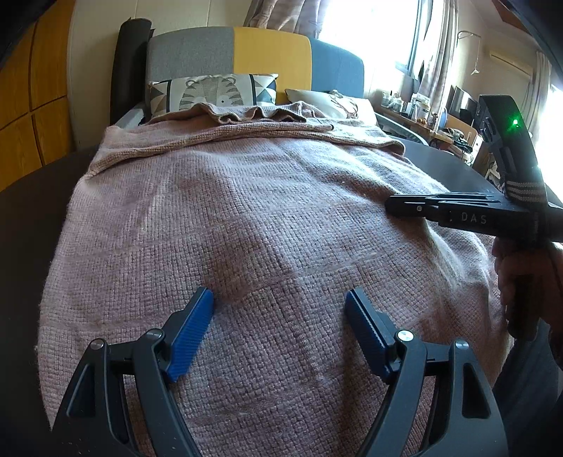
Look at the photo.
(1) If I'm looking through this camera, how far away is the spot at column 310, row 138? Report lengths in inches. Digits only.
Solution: 11.6
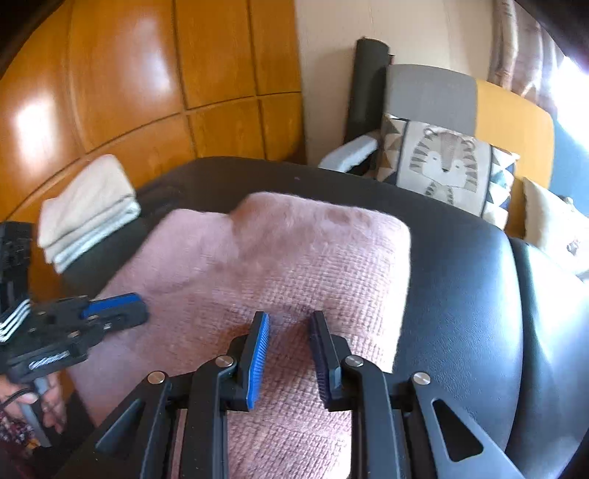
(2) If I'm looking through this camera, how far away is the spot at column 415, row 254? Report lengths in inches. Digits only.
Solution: 10.0
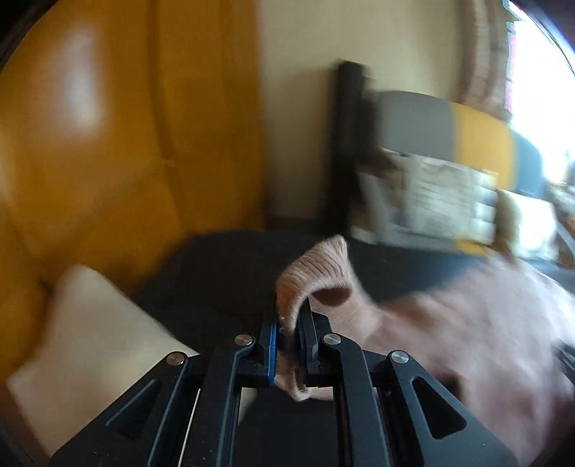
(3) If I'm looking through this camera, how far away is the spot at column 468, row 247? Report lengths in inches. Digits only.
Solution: 26.3
